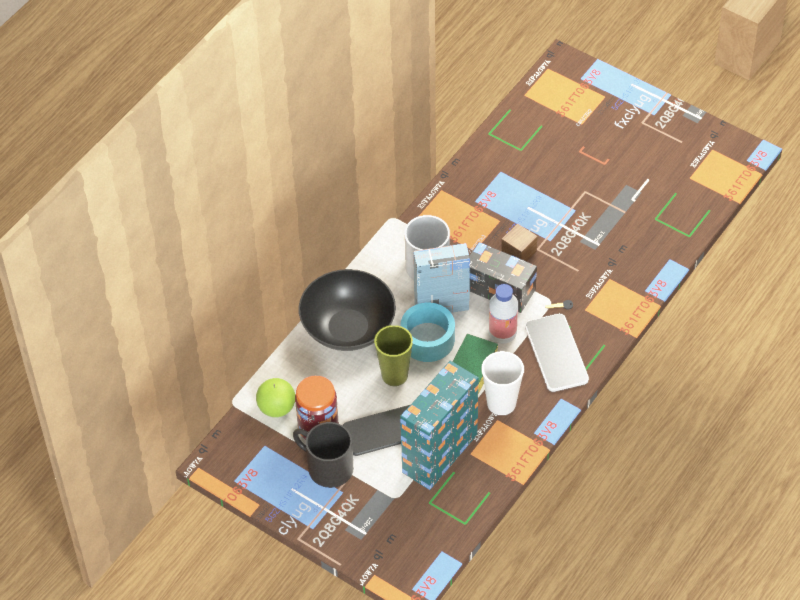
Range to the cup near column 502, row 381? 391 cm.
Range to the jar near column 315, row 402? 379 cm.
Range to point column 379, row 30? 445 cm.
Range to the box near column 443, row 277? 395 cm.
